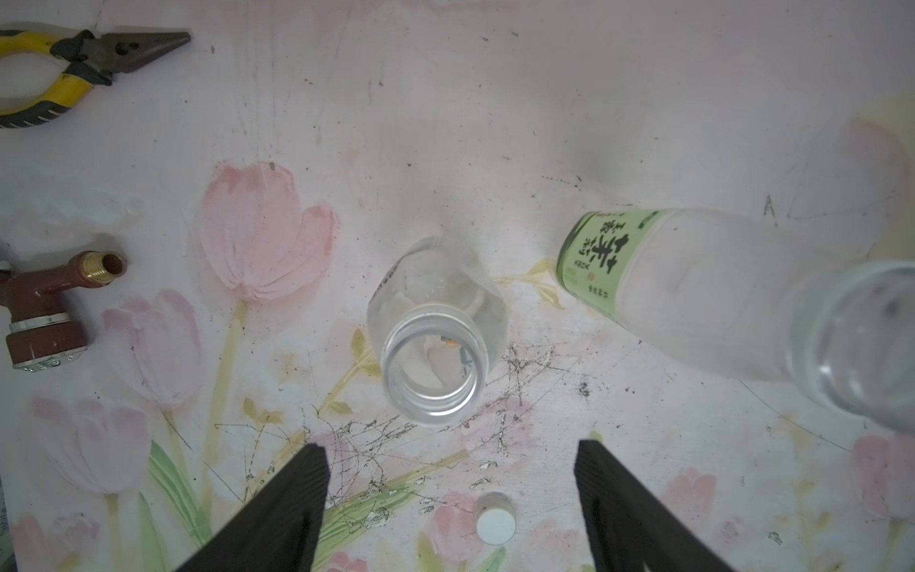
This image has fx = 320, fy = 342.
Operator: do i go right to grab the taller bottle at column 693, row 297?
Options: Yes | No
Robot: Yes
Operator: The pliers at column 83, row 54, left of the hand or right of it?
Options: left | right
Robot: left
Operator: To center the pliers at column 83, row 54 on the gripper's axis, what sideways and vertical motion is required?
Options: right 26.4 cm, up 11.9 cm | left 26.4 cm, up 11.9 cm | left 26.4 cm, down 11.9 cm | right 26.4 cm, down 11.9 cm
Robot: left 26.4 cm, up 11.9 cm
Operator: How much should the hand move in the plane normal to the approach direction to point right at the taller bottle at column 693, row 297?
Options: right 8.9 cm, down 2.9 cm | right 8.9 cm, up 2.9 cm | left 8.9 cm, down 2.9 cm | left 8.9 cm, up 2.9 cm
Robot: right 8.9 cm, up 2.9 cm
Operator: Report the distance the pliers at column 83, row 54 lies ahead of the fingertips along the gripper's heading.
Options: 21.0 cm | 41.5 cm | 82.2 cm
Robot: 21.0 cm
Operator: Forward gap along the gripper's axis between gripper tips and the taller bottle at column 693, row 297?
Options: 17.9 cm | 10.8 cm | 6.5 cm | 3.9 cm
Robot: 3.9 cm
